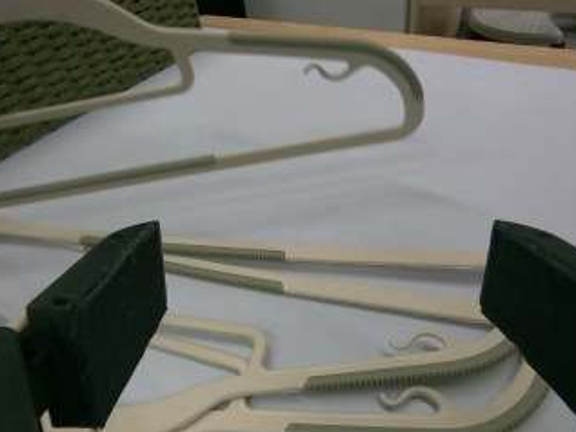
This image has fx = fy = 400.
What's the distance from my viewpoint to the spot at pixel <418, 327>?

Around 0.199 m

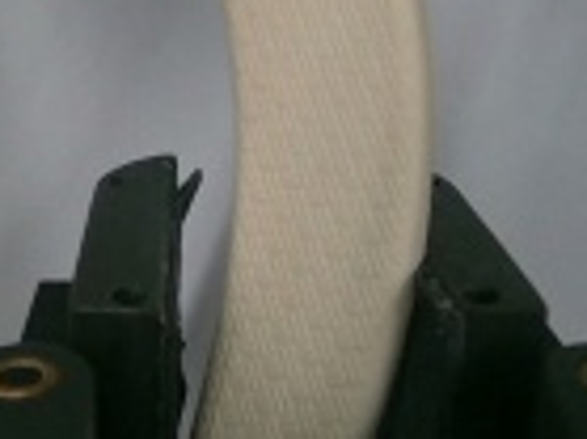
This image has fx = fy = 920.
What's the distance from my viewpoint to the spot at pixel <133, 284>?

Around 0.072 m

